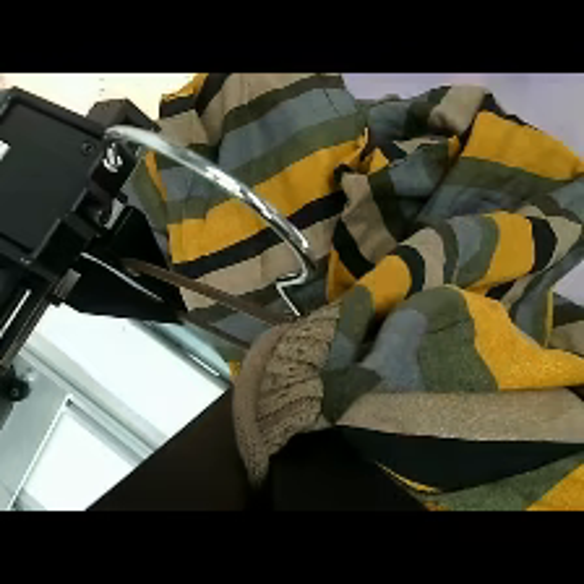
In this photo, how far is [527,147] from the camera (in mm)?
345

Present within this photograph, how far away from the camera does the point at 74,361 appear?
0.530m

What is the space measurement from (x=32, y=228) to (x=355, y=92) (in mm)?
263

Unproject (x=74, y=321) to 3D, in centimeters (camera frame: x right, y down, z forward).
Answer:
(-15.8, -0.2, 52.7)

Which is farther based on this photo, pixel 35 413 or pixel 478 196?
pixel 35 413

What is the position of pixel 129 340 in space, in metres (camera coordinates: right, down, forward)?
(-0.106, 0.014, 0.508)

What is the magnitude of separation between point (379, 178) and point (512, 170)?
7.5 cm

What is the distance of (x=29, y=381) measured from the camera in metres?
0.530

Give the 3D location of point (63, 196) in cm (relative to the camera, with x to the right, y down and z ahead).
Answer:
(-7.9, -5.3, 24.9)

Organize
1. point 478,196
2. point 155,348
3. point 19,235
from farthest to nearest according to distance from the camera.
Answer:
point 155,348 > point 478,196 > point 19,235

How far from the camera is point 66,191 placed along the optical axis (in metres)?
0.249

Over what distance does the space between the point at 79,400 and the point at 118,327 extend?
7.5 centimetres

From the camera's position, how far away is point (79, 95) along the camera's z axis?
1.635 feet

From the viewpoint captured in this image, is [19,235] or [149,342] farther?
[149,342]

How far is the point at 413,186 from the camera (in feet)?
1.137

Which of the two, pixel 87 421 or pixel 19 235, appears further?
pixel 87 421

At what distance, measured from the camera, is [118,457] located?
1.700 ft

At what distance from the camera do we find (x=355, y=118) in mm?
382

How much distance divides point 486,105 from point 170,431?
33.5 cm

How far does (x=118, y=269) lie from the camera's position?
0.973 feet

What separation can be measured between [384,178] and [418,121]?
56 millimetres

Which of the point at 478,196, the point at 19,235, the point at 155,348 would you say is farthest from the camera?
the point at 155,348

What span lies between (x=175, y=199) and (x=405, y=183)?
0.466 ft
